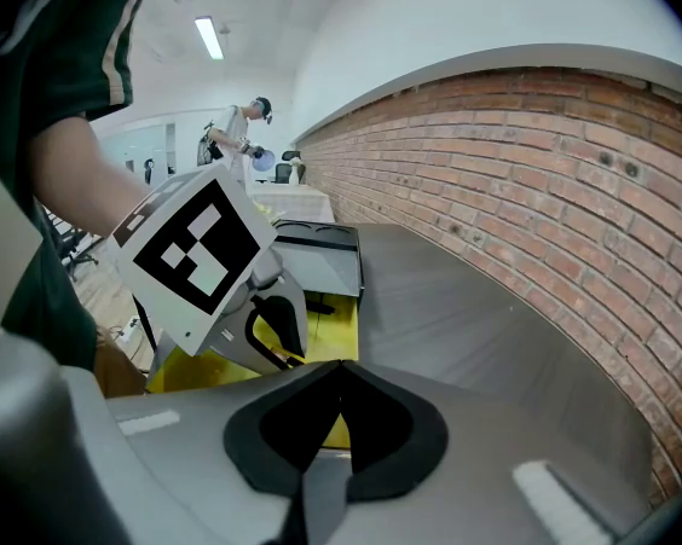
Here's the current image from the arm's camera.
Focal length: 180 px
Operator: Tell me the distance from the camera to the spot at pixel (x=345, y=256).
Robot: 35.1 cm
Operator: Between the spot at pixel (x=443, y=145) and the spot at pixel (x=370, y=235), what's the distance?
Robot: 47.8 cm
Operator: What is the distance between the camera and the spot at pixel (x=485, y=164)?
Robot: 45.9 cm
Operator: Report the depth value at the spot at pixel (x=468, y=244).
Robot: 57.0 cm
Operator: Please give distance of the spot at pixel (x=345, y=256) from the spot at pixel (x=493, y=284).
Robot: 48.0 cm
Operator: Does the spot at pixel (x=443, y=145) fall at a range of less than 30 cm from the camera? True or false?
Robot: false
